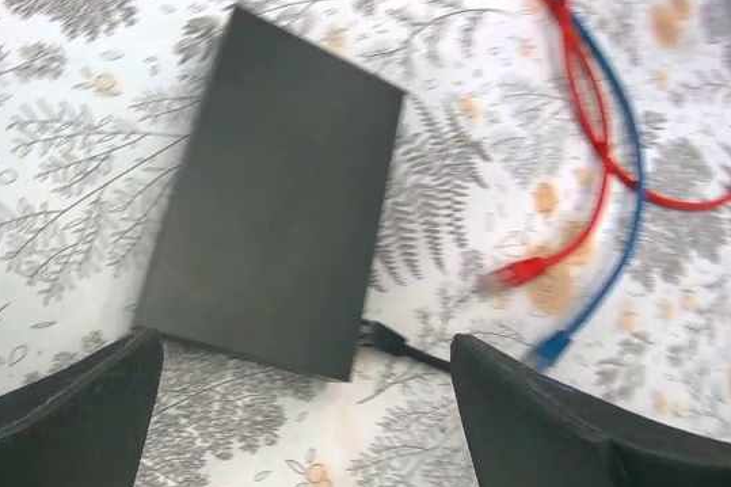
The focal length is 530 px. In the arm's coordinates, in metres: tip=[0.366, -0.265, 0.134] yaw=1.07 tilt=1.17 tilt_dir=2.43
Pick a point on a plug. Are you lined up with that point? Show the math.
Plug: at (383, 337)
Where the gripper would land if lowered vertically: (203, 369)
Error right in the image ≈ 0.087 m
Error up in the image ≈ 0.019 m
Image right, in the arm's axes = (cos(yaw), sin(yaw)) = (cos(1.07), sin(1.07)) = (0.480, 0.877)
Image up, in the arm's axes = (-sin(yaw), cos(yaw)) = (-0.877, 0.480)
Move = error right × image right + error up × image up = 0.087 × (0.480, 0.877) + 0.019 × (-0.877, 0.480) = (0.025, 0.085) m
New position = tip + move = (0.366, -0.265) + (0.025, 0.085) = (0.391, -0.180) m
Length of the move = √(0.025² + 0.085²) = 0.089 m
Lined up (within 0.02 m)? 0.089 ≥ 0.02, so no
